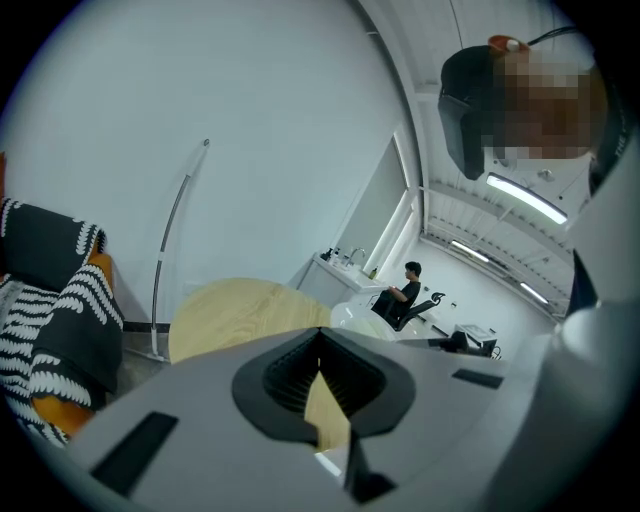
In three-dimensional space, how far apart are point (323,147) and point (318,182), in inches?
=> 8.8 in
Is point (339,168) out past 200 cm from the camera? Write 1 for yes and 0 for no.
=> 0
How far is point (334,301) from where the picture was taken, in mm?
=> 1076 mm
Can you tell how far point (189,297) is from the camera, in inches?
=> 12.4 in
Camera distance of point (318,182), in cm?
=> 93.2 cm
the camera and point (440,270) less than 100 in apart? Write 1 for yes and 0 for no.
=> 0
